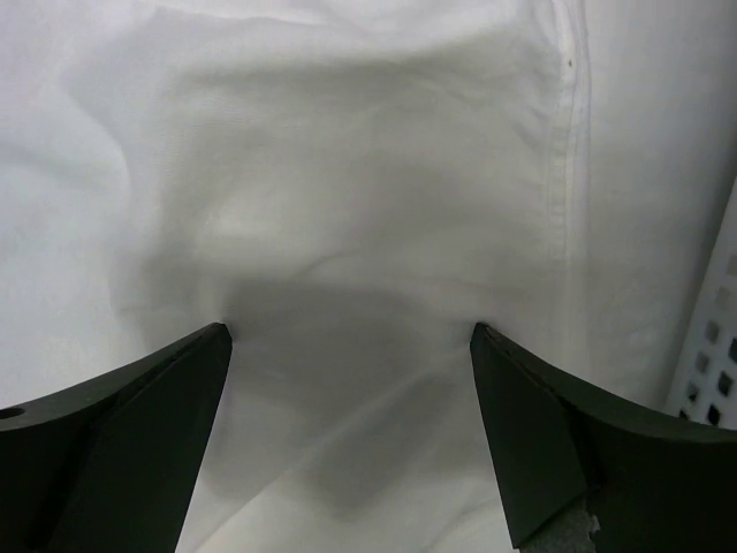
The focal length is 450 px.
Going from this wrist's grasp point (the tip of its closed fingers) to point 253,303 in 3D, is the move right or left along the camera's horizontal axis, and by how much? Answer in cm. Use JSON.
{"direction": "left", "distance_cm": 3.1}

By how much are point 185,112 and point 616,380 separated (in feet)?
0.546

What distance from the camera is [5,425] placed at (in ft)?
0.207

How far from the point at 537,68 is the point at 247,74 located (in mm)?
82

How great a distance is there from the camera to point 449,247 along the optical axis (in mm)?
143

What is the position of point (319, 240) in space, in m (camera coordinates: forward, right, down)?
(0.141, -0.015, -0.013)

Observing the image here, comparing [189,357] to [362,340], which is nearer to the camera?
[189,357]

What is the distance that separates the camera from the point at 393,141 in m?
0.133

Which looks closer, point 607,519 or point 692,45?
point 607,519

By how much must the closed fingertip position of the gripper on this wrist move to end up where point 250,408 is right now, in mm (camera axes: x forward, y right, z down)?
(8, -35, 27)

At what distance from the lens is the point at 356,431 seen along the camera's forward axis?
0.163m

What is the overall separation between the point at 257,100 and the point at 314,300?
6.2cm

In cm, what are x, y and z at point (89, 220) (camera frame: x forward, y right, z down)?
(13.6, -8.5, -1.9)

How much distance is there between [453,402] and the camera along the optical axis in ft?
0.526

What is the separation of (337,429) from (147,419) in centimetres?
8.0

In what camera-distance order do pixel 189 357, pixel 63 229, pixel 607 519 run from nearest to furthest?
pixel 607 519
pixel 189 357
pixel 63 229

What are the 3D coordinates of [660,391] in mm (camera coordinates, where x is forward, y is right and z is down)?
(159, 104, 38)

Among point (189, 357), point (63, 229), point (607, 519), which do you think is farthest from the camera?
point (63, 229)

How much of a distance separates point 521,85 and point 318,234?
0.241 ft

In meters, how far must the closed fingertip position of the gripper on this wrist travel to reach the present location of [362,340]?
0.005

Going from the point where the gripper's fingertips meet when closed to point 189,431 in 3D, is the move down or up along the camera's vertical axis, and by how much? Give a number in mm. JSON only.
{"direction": "down", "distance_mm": 22}

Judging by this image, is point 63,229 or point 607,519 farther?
point 63,229

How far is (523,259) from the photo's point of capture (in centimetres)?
14.5

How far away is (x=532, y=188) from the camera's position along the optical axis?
13.8 cm

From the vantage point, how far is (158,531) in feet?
0.325

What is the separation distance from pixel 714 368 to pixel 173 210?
168 mm

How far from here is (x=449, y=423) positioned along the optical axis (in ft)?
0.534
